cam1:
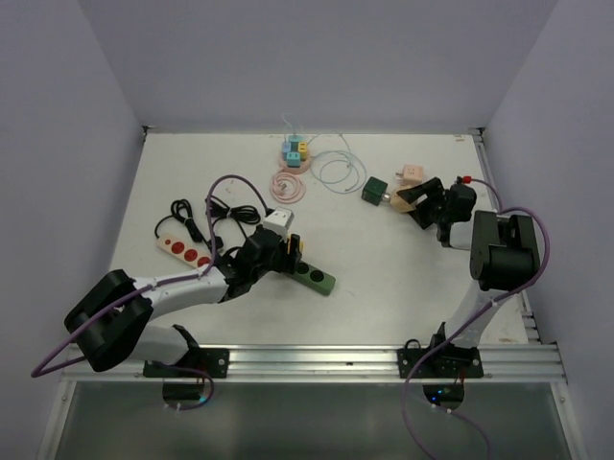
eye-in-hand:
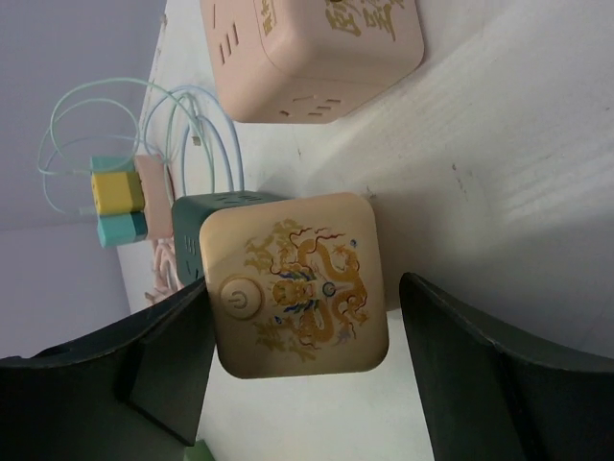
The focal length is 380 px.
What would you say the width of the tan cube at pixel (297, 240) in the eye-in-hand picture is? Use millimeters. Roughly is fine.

roughly 55 mm

